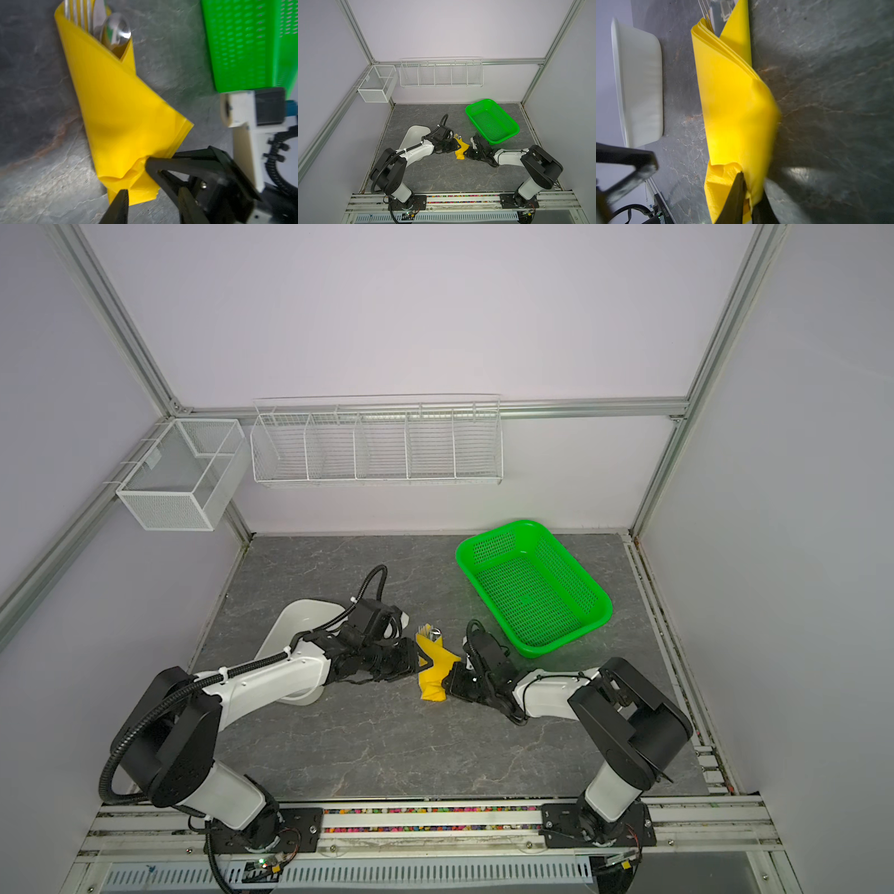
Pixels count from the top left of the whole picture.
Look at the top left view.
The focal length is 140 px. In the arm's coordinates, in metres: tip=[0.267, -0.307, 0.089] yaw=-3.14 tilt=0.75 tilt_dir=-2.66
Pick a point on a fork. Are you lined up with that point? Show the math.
Fork: pixel (81, 17)
Where the gripper would land if it went straight down: (115, 168)
Gap right in the picture ≈ -0.018 m
Gap up in the picture ≈ 0.126 m
Picture right, in the arm's axes = (cos(yaw), sin(yaw)) = (cos(-3.14), sin(-3.14)) = (-1.000, -0.002)
Picture up, in the arm's axes = (-sin(yaw), cos(yaw)) = (0.002, -1.000)
Move = gap right × picture right + gap up × picture up = -0.018 × (-1.000, -0.002) + 0.126 × (0.002, -1.000) = (0.018, -0.126) m
New position = tip + move = (0.267, -0.307) + (0.018, -0.126) = (0.285, -0.433) m
Length of the move = √(0.018² + (-0.126)²) = 0.127 m
Lined up (within 0.02 m)? 0.127 ≥ 0.02, so no
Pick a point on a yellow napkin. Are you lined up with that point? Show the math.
Yellow napkin: pixel (122, 109)
Where the gripper would land if it went straight down: (115, 168)
Gap right in the picture ≈ 0.008 m
Gap up in the picture ≈ 0.053 m
Picture right, in the arm's axes = (cos(yaw), sin(yaw)) = (cos(-3.14), sin(-3.14)) = (-1.000, -0.002)
Picture up, in the arm's axes = (-sin(yaw), cos(yaw)) = (0.002, -1.000)
Move = gap right × picture right + gap up × picture up = 0.008 × (-1.000, -0.002) + 0.053 × (0.002, -1.000) = (-0.008, -0.053) m
New position = tip + move = (0.267, -0.307) + (-0.008, -0.053) = (0.259, -0.360) m
Length of the move = √((-0.008)² + (-0.053)²) = 0.054 m
Lined up (within 0.02 m)? 0.054 ≥ 0.02, so no
